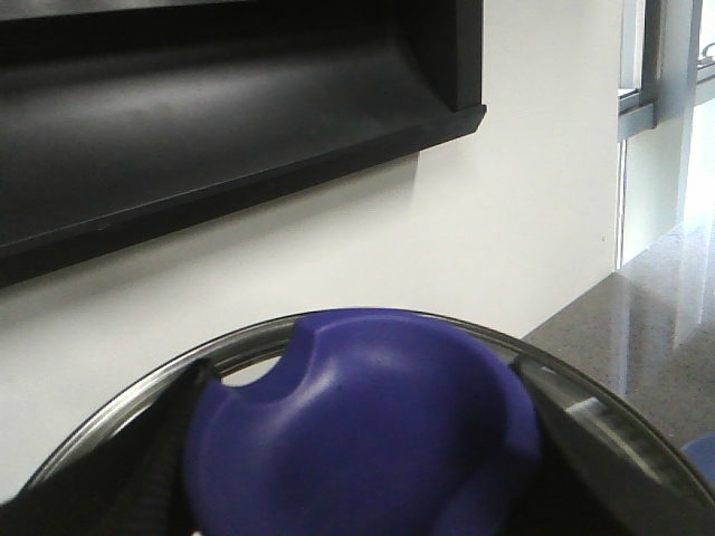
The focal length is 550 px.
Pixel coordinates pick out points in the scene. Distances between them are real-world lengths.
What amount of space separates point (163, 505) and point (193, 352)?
0.107 meters

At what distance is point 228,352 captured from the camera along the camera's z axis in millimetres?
177

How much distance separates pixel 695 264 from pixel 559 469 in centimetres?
92.0

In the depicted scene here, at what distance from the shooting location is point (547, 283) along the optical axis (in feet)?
2.409

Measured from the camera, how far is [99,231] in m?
0.288

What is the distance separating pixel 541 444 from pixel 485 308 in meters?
0.580

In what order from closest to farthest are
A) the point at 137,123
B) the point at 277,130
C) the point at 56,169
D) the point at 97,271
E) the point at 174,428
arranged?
1. the point at 174,428
2. the point at 56,169
3. the point at 137,123
4. the point at 97,271
5. the point at 277,130

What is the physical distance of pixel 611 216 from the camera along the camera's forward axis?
32.31 inches

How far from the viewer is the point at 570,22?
0.646 meters

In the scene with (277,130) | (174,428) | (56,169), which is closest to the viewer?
(174,428)

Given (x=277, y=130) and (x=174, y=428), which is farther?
(x=277, y=130)

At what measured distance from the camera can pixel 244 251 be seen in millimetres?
422

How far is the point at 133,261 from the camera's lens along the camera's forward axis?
14.50 inches

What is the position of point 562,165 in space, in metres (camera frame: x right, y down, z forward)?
(0.258, -0.101, 0.700)

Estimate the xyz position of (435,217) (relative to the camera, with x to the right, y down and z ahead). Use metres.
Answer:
(0.078, -0.029, 0.560)

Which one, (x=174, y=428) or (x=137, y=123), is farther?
(x=137, y=123)

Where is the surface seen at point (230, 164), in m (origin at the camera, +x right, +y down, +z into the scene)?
(-0.081, -0.052, 0.352)

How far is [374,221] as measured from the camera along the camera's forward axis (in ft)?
1.665

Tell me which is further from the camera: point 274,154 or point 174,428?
point 274,154

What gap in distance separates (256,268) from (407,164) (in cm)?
18.2

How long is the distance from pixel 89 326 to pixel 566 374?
30.1 cm

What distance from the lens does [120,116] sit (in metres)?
0.325
